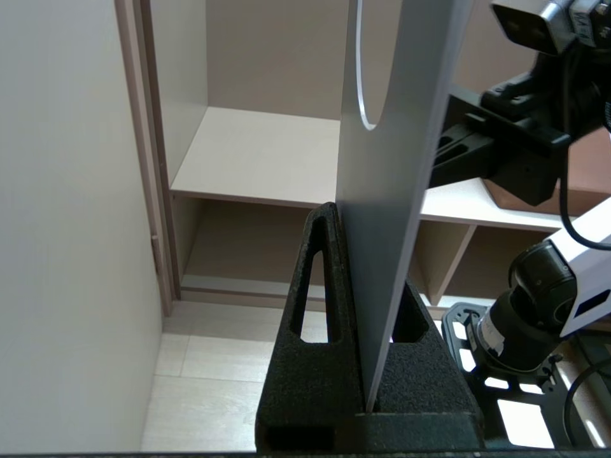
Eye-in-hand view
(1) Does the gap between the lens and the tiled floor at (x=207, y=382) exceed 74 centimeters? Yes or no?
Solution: Yes
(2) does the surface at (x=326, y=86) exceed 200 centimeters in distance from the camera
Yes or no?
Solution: No
